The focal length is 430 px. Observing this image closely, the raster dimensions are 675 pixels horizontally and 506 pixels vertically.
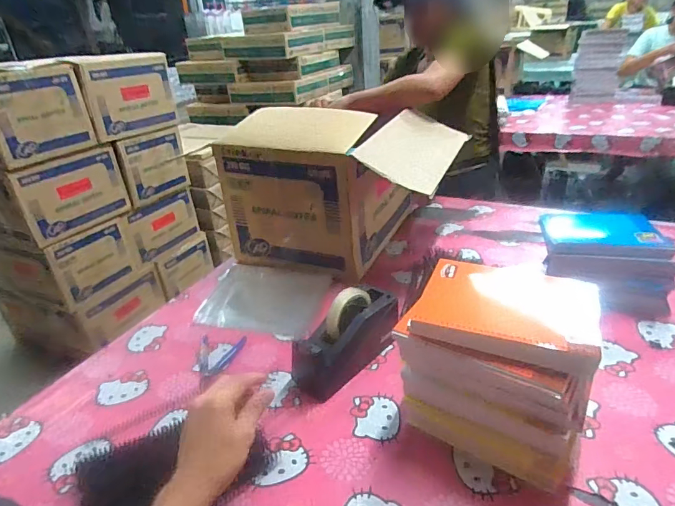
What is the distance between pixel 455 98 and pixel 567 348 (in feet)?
3.282

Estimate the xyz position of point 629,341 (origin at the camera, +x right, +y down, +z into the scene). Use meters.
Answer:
(0.510, 0.156, 0.758)

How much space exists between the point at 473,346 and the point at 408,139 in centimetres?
63.0

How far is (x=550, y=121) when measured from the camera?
2224 millimetres

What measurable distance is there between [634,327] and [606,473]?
343 millimetres

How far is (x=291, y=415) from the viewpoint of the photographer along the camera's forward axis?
669 mm

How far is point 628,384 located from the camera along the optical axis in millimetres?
674

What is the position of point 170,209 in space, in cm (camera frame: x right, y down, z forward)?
(-85.9, -22.6, 222.8)

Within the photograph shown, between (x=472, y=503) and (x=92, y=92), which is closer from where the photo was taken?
(x=472, y=503)

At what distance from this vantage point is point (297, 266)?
1022 mm

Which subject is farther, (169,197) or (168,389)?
(169,197)

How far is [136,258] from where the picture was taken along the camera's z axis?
2.108 meters

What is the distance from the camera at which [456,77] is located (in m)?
1.109

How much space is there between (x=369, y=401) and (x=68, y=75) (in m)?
1.724

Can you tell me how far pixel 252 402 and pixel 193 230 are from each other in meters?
2.070

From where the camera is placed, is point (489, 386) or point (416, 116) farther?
point (416, 116)

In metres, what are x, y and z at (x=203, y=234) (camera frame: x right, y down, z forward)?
(-0.762, -0.105, 2.464)

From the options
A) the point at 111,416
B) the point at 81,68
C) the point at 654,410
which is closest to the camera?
the point at 654,410

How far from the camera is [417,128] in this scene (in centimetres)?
107.3

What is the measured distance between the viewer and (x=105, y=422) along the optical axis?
27.03 inches

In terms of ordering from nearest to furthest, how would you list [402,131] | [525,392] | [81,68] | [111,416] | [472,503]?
1. [525,392]
2. [472,503]
3. [111,416]
4. [402,131]
5. [81,68]

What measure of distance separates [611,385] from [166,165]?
2069 mm

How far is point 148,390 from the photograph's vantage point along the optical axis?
0.742 meters
